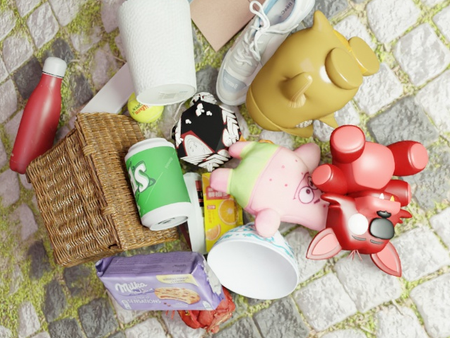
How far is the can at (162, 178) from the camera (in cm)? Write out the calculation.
Edges: (145, 139), (170, 227)
Physical size across the view ≈ 15.4 cm
Size in the image = √((170 - 145)² + (227 - 139)²) = 91 px
Focal length ≈ 650 px
Depth = focal length · physical size / size in the image = 650 · 15.4 / 91 = 110.0 cm
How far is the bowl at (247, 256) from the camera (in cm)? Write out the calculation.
Edges: (207, 261), (296, 261)
Physical size across the view ≈ 14.2 cm
Size in the image = 296 - 207 = 89 px
Depth = focal length · physical size / size in the image = 650 · 14.2 / 89 = 103.7 cm
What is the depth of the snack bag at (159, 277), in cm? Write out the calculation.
Edges: (101, 280), (218, 280)
Physical size across the view ≈ 18.8 cm
Size in the image = 218 - 101 = 117 px
Depth = focal length · physical size / size in the image = 650 · 18.8 / 117 = 104.4 cm
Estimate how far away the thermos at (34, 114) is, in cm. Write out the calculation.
Edges: (57, 57), (23, 173)
Physical size across the view ≈ 24.2 cm
Size in the image = √((57 - 23)² + (173 - 57)²) = 121 px
Depth = focal length · physical size / size in the image = 650 · 24.2 / 121 = 130.0 cm
